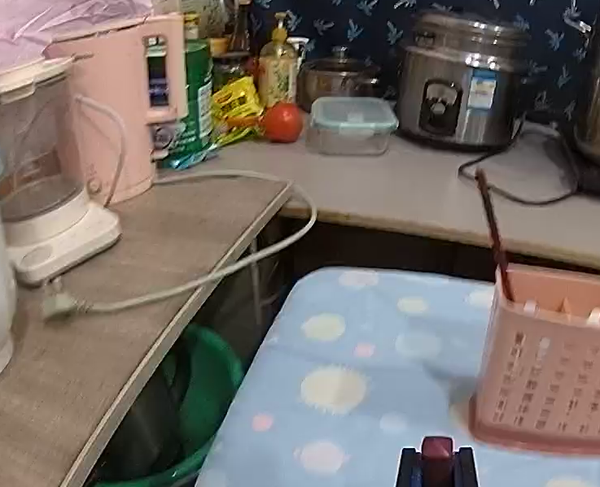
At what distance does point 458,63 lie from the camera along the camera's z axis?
81.8 centimetres

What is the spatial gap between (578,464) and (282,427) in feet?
0.859

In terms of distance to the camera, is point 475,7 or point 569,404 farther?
point 475,7

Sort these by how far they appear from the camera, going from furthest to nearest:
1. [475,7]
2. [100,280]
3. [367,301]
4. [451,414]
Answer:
[475,7], [367,301], [100,280], [451,414]

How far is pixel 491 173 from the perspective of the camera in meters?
0.829

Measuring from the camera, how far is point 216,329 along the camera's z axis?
2.710 ft

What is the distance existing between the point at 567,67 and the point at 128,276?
1.032 metres

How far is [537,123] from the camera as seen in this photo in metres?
1.119

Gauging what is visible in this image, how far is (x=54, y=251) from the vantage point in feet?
1.696

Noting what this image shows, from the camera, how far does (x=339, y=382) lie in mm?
461

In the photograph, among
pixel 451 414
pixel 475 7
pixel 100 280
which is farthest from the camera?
pixel 475 7

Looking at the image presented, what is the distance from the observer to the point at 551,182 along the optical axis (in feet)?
2.658

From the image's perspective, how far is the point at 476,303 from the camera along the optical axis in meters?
0.564

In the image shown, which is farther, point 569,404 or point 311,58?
point 311,58

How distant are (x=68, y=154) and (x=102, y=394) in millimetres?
347

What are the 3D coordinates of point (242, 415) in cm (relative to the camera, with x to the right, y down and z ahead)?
(-5.7, 15.1, 43.4)

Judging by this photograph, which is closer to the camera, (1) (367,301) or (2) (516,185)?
(1) (367,301)

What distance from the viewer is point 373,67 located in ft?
3.563

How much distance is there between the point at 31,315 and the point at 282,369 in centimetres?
27.2

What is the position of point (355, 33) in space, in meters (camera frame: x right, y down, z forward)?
(0.108, -0.521, 1.163)

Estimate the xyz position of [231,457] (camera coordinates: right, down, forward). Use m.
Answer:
(-0.064, 0.173, 0.391)

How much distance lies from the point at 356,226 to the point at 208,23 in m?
0.691

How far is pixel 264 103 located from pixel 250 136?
0.455ft
